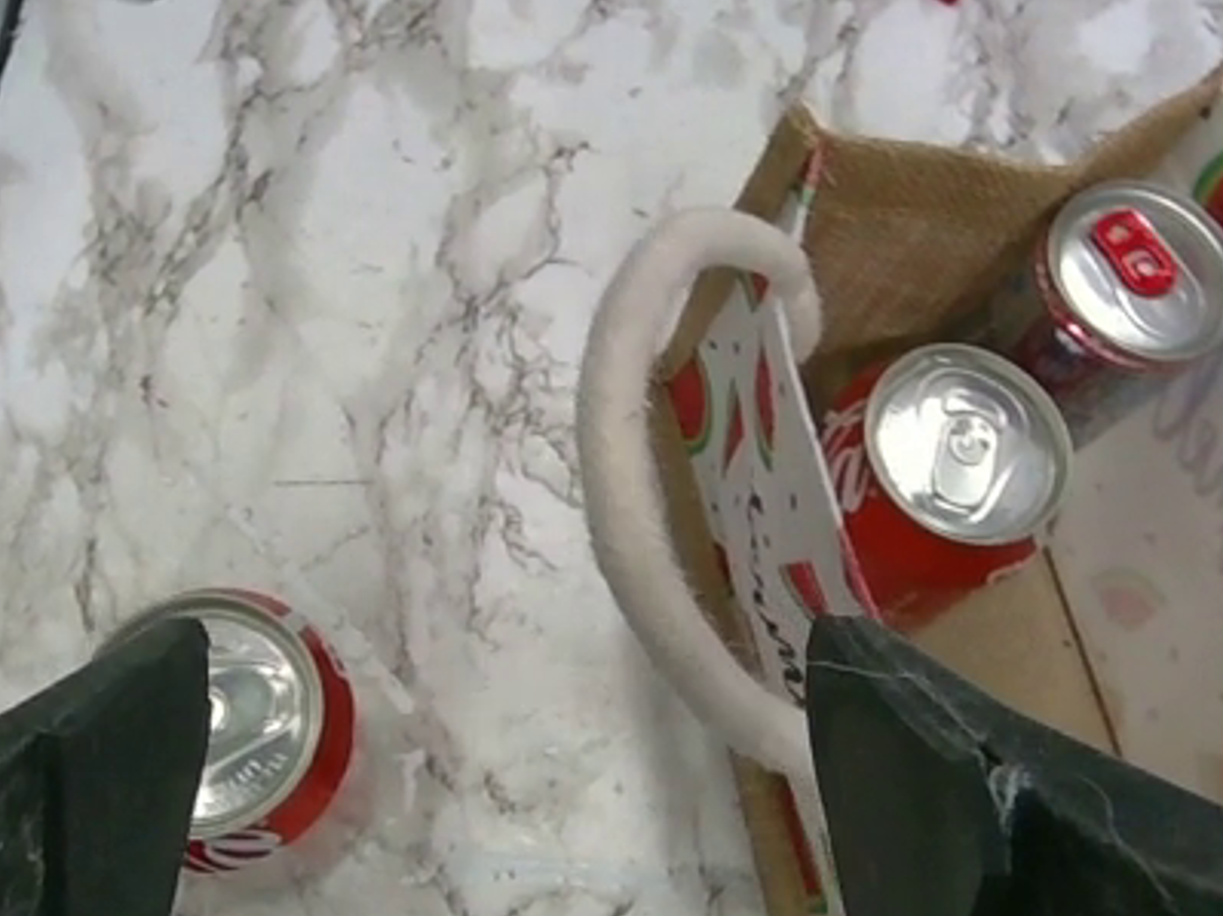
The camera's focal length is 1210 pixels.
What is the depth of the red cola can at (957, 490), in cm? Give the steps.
Real size ≈ 5.9 cm
Opposite edges: (893, 363), (999, 574)
Size in pixels = √((999 − 893)² + (574 − 363)²) = 236 px
Distance from the camera = focal length × real size / size in pixels = 1210 × 5.9 / 236 = 30.2 cm
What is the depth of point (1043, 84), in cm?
49.5
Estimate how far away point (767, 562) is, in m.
0.30
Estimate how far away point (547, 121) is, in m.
0.46
